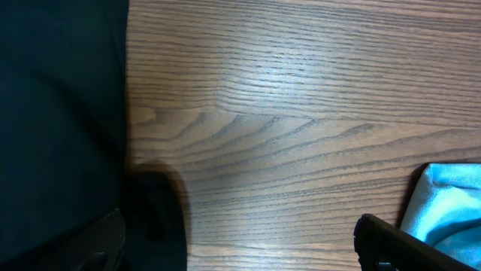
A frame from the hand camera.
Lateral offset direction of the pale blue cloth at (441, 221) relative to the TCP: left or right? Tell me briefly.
Right, no doubt.
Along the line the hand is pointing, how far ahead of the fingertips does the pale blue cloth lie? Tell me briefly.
Estimated 0.086m.
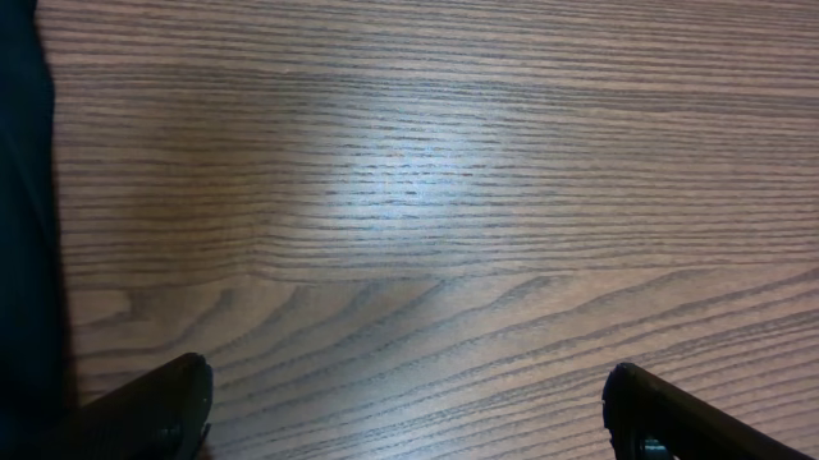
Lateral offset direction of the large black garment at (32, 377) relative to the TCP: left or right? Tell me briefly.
Left, no doubt.
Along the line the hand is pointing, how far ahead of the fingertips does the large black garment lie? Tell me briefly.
Estimated 0.039m.
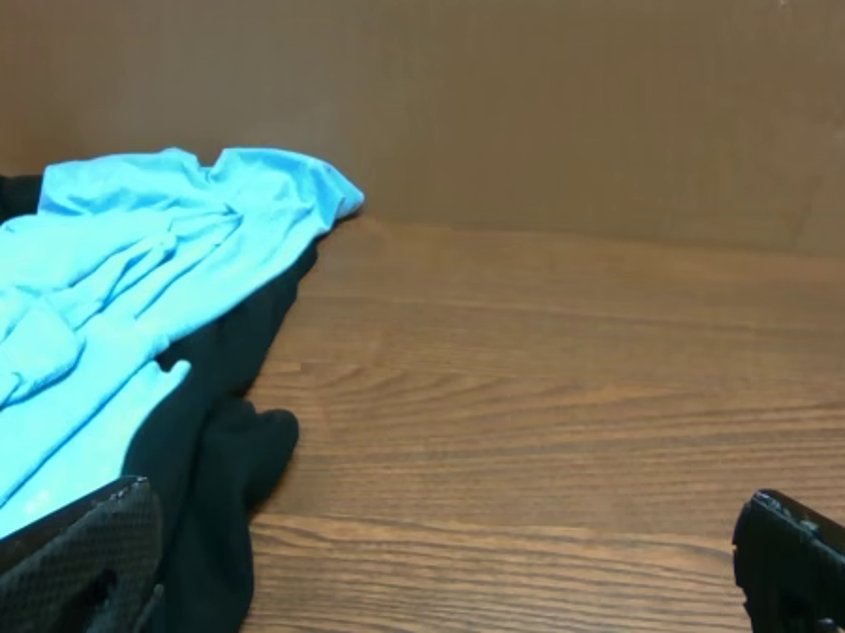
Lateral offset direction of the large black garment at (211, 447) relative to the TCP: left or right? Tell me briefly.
Left, no doubt.
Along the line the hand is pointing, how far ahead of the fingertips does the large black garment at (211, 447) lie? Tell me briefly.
Estimated 0.150m.
